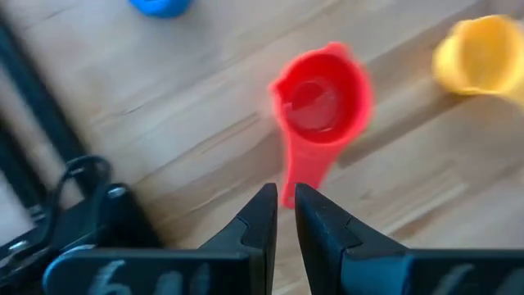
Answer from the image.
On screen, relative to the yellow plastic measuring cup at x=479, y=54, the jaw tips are lower.
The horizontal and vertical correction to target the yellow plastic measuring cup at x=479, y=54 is 8.6 in right and 2.2 in up.
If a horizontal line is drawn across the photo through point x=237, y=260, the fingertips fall above it.
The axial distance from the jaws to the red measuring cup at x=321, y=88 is 7.1 in.
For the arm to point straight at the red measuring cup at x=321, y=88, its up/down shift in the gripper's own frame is 0.8 in up.
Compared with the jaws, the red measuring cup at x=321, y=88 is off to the right.
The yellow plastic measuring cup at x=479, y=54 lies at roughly 10.9 in from the camera.
